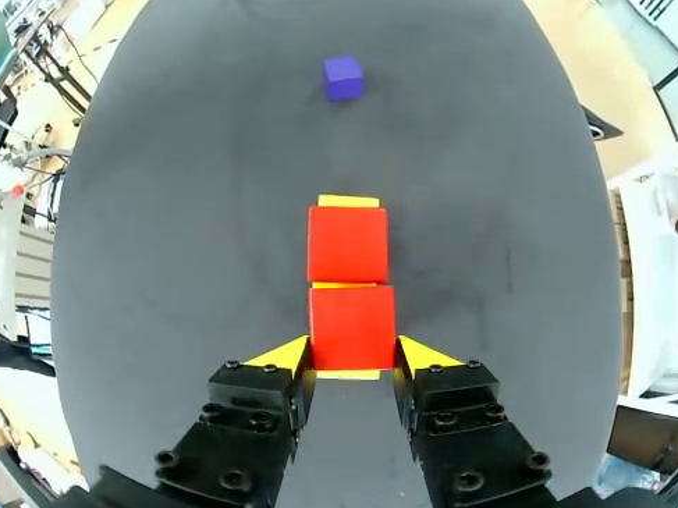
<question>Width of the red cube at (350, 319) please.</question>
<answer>That'd be about 3 centimetres.</answer>
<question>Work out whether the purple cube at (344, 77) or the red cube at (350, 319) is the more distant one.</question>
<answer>The purple cube lies farther out.</answer>
